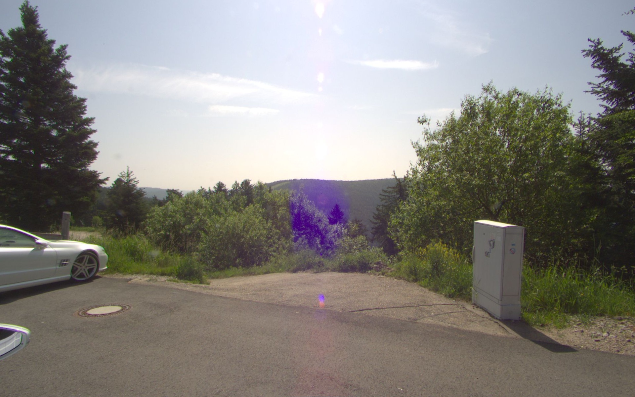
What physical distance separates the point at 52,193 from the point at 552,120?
69.8 feet

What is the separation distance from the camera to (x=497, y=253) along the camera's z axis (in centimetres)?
471

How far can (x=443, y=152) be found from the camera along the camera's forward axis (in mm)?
11078

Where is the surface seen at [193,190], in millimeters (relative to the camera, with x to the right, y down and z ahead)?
(-9389, -1040, 24558)

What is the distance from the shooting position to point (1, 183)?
1588cm

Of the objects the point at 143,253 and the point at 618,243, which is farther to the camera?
the point at 618,243

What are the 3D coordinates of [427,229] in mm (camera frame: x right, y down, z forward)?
(3910, 845, 11551)

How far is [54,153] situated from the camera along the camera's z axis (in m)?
19.6

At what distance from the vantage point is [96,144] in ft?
63.1

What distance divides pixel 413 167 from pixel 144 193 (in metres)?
25.2

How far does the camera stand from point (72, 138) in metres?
16.7

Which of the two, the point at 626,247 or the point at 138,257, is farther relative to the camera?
the point at 626,247

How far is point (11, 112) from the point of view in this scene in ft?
52.3

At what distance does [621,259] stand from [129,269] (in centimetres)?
1425

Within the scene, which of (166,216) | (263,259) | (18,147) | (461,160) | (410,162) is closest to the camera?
(461,160)

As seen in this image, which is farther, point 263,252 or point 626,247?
point 263,252

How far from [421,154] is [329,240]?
336 inches

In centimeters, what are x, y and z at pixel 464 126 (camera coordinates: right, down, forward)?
(461, -236, 1025)

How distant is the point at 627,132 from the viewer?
8371 millimetres

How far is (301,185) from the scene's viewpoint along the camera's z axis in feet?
62.6

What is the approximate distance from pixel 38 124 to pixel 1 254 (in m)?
16.3

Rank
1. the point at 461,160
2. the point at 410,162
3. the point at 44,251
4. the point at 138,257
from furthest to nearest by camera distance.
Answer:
1. the point at 410,162
2. the point at 461,160
3. the point at 138,257
4. the point at 44,251

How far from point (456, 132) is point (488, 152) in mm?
1685
